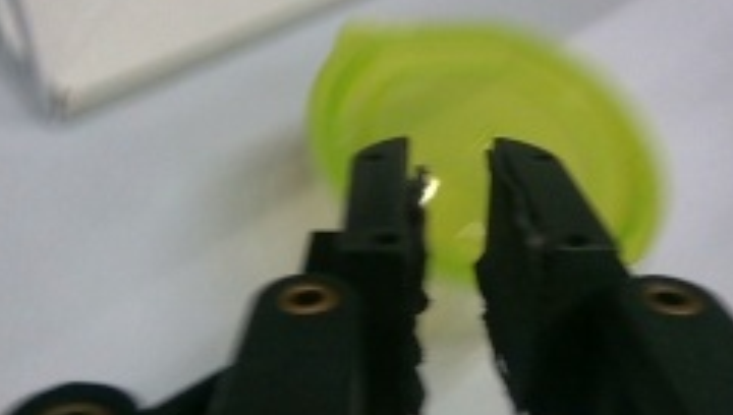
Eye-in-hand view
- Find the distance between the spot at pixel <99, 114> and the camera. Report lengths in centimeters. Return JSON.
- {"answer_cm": 25.7}
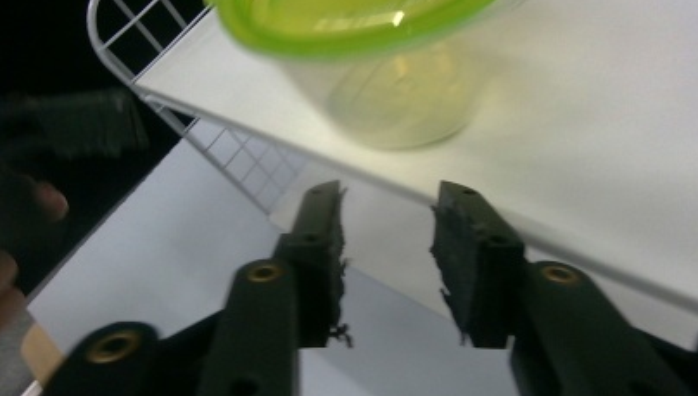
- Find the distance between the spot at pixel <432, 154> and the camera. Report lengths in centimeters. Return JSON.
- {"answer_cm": 15.0}
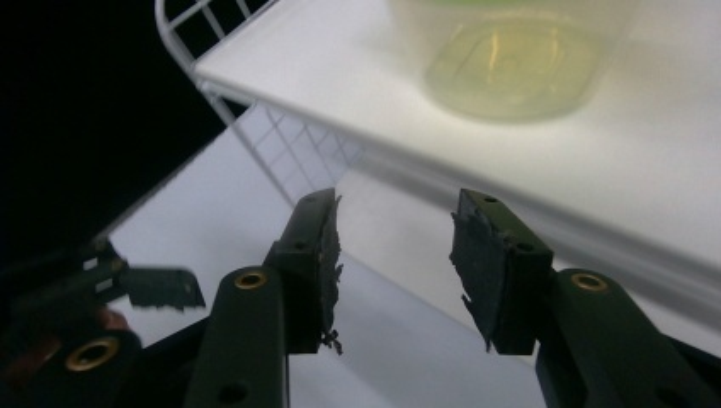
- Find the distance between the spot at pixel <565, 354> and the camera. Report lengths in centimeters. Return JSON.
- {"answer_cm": 6.2}
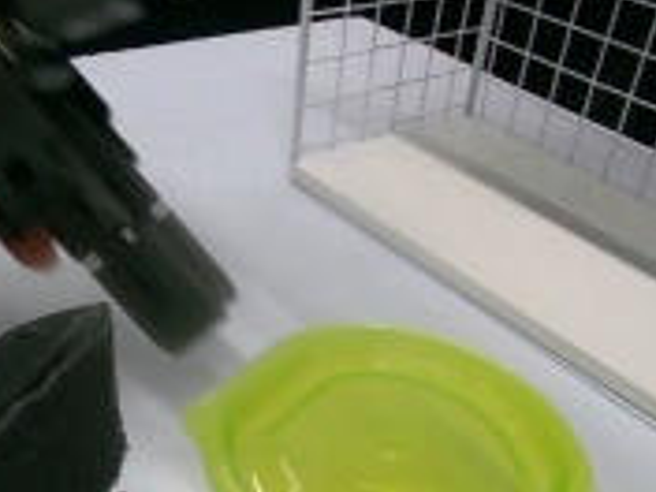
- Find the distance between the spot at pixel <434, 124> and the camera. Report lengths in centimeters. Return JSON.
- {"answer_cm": 54.1}
